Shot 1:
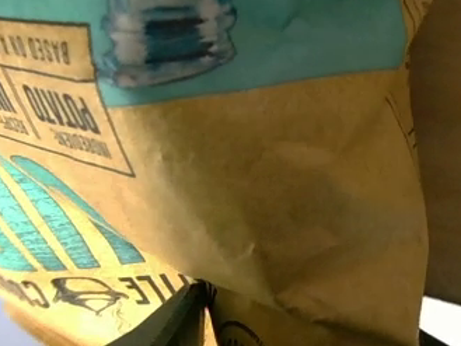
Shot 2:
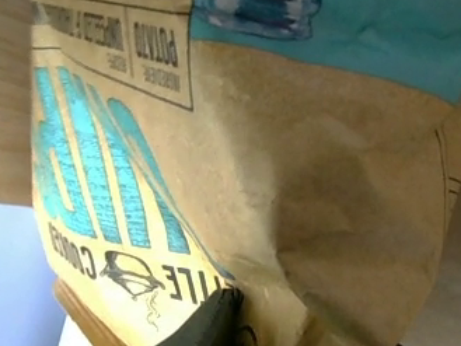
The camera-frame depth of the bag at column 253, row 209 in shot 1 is 9 centimeters.
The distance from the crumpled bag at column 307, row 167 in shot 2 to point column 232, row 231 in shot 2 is 2 centimeters.
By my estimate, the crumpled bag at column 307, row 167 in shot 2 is 9 centimeters from the camera.
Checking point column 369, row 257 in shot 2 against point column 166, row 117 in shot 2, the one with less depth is point column 369, row 257 in shot 2.
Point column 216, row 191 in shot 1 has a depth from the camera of 9 centimeters.
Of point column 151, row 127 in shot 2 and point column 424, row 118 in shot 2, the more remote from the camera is point column 151, row 127 in shot 2.
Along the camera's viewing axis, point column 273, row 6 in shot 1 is 8 centimeters out.
